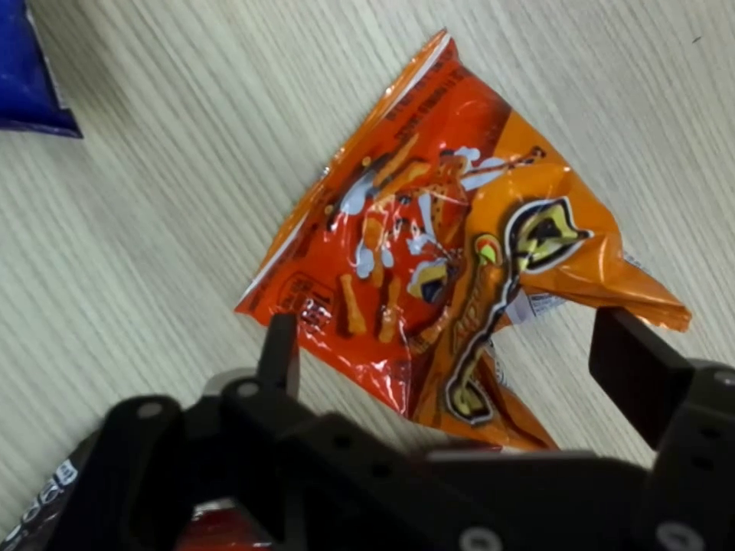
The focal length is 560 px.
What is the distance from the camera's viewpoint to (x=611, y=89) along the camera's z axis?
0.705 ft

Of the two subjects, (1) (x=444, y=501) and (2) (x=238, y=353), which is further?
(2) (x=238, y=353)

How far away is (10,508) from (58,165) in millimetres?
134

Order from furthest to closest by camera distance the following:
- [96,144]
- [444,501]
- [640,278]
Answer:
[96,144] > [640,278] > [444,501]

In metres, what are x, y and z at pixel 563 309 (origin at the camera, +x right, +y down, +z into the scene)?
(0.079, 0.014, 0.231)

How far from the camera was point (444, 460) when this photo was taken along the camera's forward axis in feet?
0.32

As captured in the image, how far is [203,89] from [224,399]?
0.407ft

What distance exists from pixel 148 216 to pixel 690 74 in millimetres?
209

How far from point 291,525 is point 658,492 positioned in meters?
0.06

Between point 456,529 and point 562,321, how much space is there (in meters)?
0.17

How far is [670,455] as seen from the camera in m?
0.09

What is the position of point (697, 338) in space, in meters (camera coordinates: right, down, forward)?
(0.138, 0.026, 0.242)

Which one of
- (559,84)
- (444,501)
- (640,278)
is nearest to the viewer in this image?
(444,501)

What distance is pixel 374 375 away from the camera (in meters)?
0.19

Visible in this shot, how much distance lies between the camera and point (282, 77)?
7.72 inches

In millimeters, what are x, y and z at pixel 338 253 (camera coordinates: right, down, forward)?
(-10, -7, 191)

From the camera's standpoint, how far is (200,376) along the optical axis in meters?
0.21

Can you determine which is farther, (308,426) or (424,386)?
(424,386)

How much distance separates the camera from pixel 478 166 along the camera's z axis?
18.0 cm

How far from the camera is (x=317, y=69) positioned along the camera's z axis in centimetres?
19.7

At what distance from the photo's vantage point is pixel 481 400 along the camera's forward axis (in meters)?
0.18

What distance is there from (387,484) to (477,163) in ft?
0.40

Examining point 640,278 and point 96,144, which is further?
point 96,144
